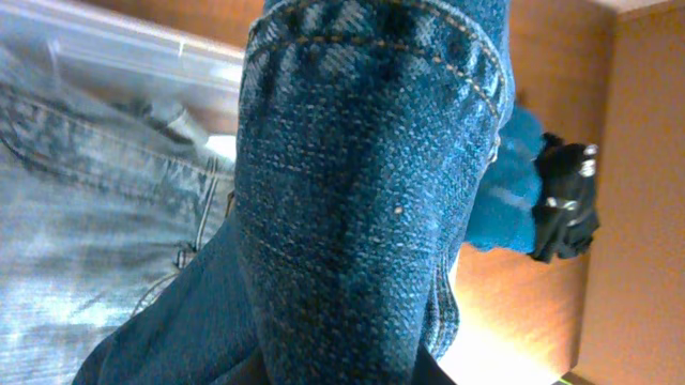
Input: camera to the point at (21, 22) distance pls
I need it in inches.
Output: It's about 9.2 in away.
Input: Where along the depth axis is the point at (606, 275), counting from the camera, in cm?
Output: It's roughly 75.9 cm from the lens.
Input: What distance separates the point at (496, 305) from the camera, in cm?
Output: Close to 59.4 cm.
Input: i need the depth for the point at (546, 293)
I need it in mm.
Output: Roughly 686 mm from the viewpoint.
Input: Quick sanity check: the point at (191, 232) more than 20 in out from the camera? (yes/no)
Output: no
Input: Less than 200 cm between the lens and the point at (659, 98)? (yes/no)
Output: yes
